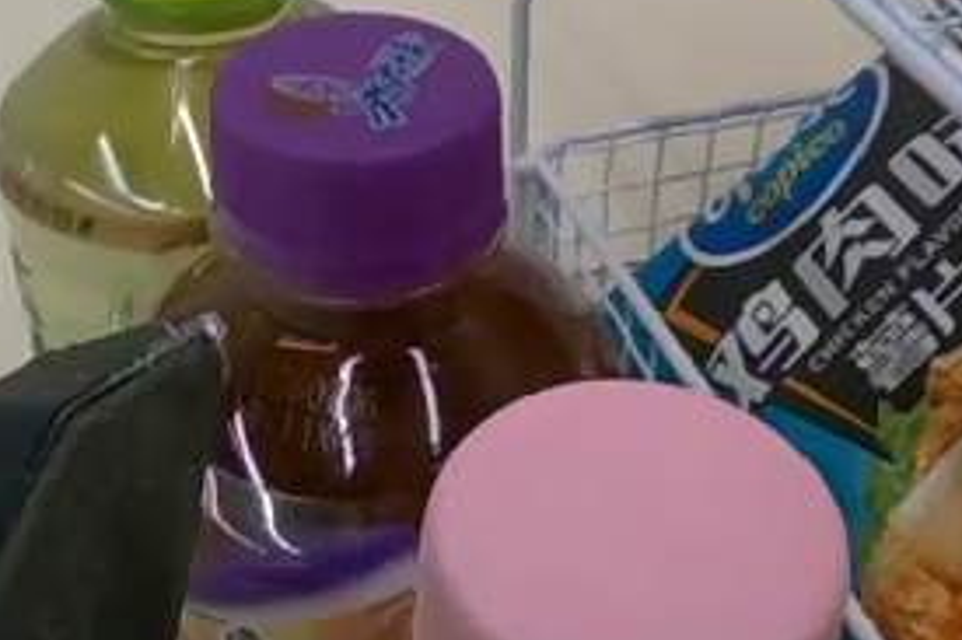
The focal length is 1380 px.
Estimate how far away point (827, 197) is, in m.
0.25
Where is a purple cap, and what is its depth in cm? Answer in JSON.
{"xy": [351, 120], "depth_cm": 13.2}
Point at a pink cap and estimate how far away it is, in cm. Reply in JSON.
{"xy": [631, 561], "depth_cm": 9.0}
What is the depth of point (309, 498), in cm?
14.0
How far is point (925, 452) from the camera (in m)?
0.21
